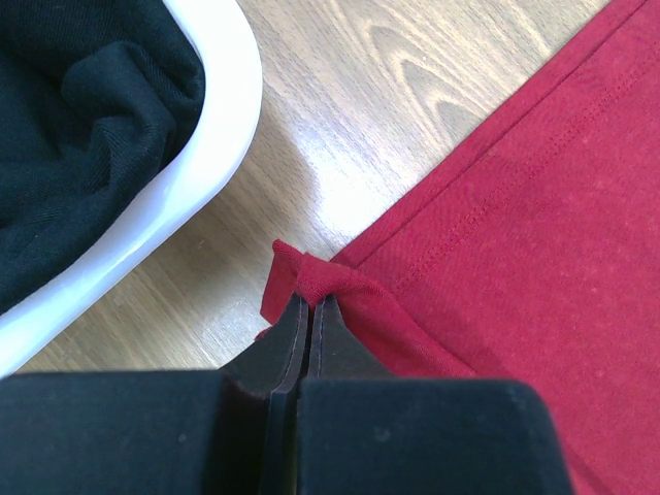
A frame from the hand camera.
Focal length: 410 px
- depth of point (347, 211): 8.0 inches
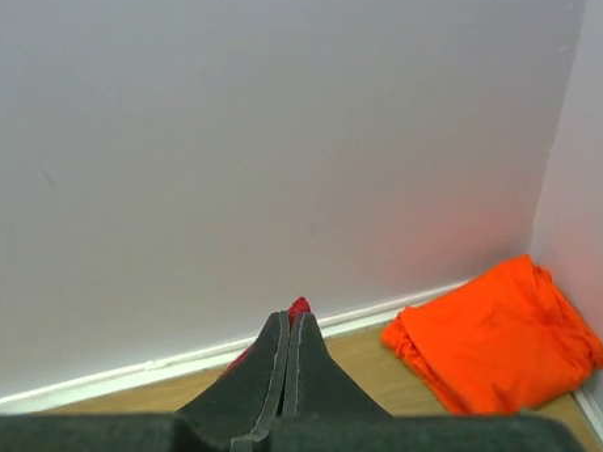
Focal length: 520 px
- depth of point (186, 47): 17.7 inches
